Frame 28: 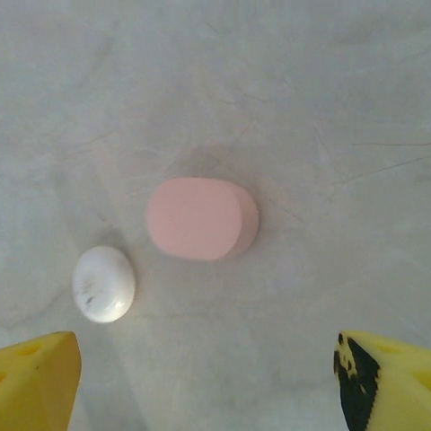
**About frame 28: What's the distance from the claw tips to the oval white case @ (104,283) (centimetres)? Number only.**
14.1

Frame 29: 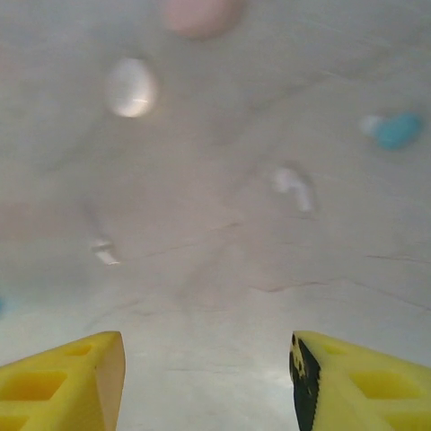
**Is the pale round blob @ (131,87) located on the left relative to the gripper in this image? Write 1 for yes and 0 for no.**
1

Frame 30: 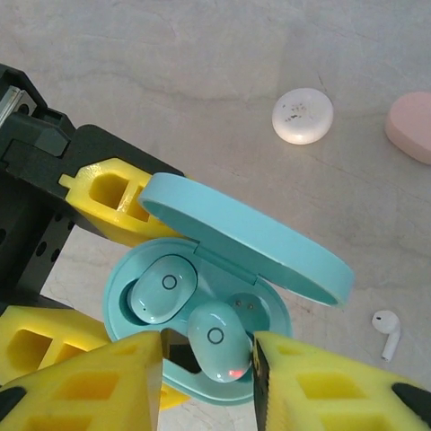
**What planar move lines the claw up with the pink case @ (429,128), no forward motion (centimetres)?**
right: 16.4; up: 1.8

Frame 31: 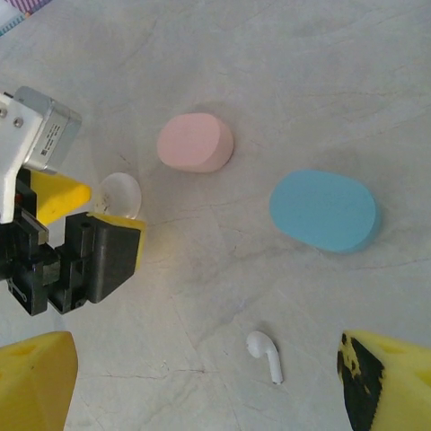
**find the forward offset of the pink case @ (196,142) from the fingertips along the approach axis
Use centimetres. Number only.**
18.2

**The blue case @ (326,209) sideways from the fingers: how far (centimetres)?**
right: 6.5

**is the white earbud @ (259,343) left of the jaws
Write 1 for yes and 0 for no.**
0

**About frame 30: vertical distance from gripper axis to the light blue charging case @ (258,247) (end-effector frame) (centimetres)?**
up: 3.3

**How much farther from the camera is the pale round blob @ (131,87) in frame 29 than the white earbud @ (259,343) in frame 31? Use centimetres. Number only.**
7.9

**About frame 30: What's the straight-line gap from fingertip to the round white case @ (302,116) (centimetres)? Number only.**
23.9

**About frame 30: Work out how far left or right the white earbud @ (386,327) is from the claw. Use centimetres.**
right: 12.3

